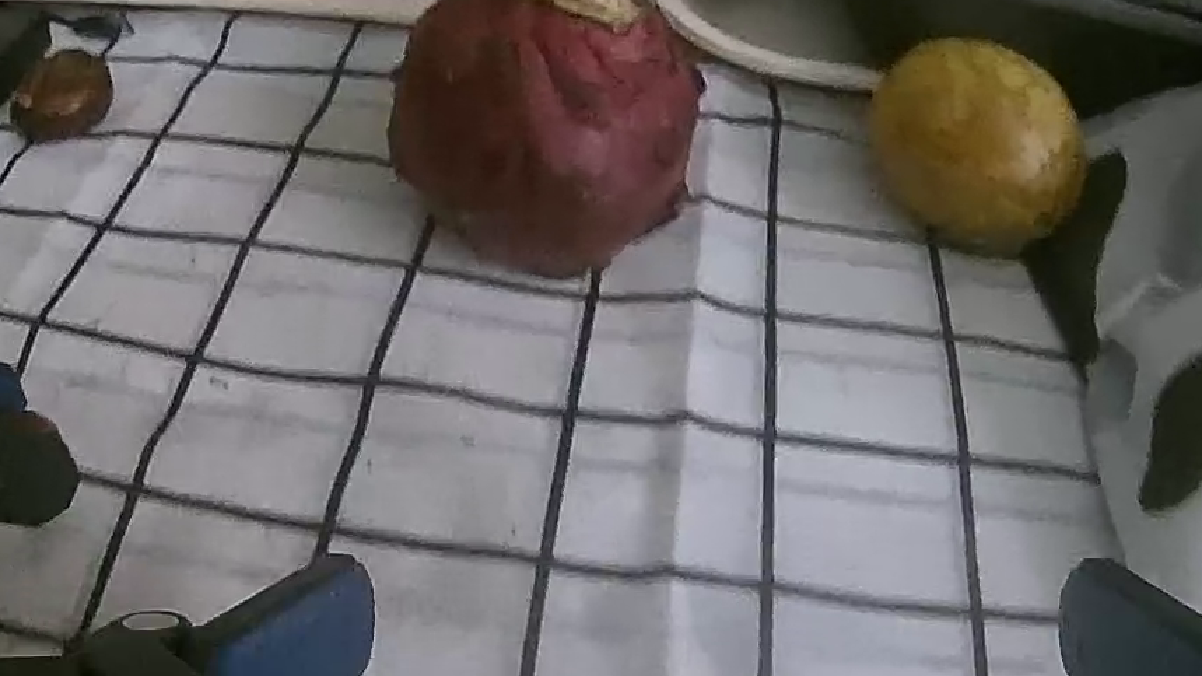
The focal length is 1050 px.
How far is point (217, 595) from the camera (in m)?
0.191
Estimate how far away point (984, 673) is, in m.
0.204
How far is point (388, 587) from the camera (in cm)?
19.9
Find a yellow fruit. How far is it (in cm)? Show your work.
Position in the image: (978, 143)
Edge pixels: (883, 80), (1072, 206)
Size in the image = √((1072 − 883)² + (206 − 80)²) = 227 px
Real size ≈ 6.3 cm
Depth = focal length × real size ÷ size in the image = 1050 × 6.3 ÷ 227 = 29.1 cm
